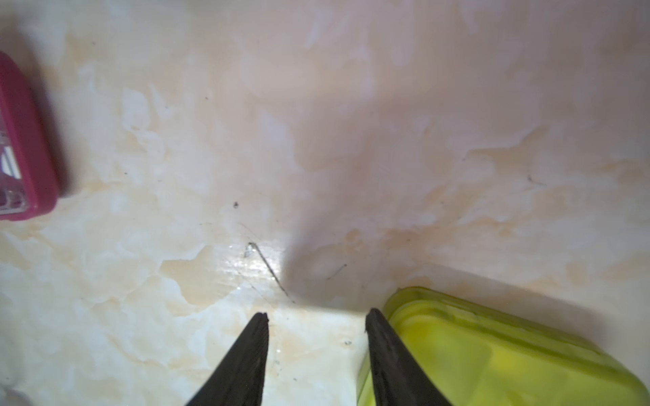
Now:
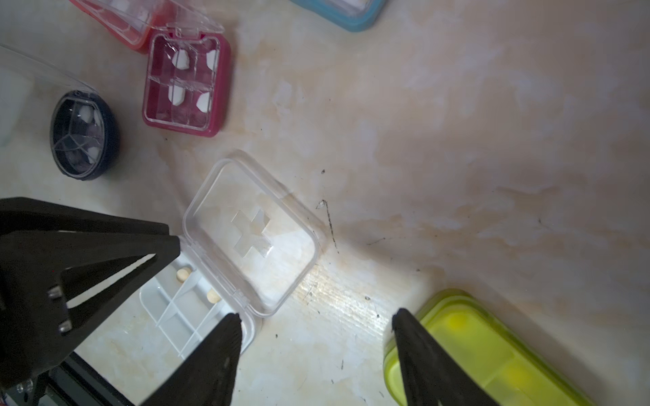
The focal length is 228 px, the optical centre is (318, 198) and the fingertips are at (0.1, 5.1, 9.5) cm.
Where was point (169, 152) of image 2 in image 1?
[9, 248]
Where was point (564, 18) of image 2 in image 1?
out of view
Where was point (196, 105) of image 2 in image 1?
[4, 171]
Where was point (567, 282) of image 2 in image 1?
[576, 242]
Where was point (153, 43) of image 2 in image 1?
out of view
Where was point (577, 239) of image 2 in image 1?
[578, 187]
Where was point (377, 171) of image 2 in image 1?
[308, 179]
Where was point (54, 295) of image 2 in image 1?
out of view
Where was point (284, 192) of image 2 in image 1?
[194, 249]
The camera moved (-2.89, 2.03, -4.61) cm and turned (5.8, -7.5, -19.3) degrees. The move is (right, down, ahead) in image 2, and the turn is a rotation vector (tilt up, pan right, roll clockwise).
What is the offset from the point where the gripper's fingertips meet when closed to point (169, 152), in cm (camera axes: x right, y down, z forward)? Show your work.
Match in image 1: (9, 248)
Lens distortion: small
Corrected for the turn = (9, 248) rotated by (-5.8, 7.5, 19.3) degrees = (77, 176)
Parallax in x = 77 - 169 = -92 px
Pixels from centre = 77 - 318 = -241 px
Depth = (focal length * move right - pixels from centre * move ahead) / parallax = (228 * (-2.89) - (-241) * (-4.61)) / (-92) = (-658.92 - 1111.01) / (-92) = -1769.93 / (-92) = 19.2 cm
Right of the camera ~ -12.6 cm
Down from the camera ~ -3.6 cm
Offset = (right, down, depth) - fingertips = (-12.6, -3.6, 19.2) - (0.1, 5.1, 9.5) = (-12.7, -8.7, 9.7) cm
If I closed now, would that point be between the fingertips? no
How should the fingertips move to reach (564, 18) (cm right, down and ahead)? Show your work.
Match in image 1: out of view, so can't triangulate
Depth by eye ~ 12.1 cm
Right of the camera ~ 13.1 cm
Down from the camera ~ -9.0 cm
Offset = (right, down, depth) - fingertips = (13.1, -9.0, 12.1) - (0.1, 5.1, 9.5) = (13.0, -14.1, 2.6) cm
If I closed now, would that point be between the fingertips? no
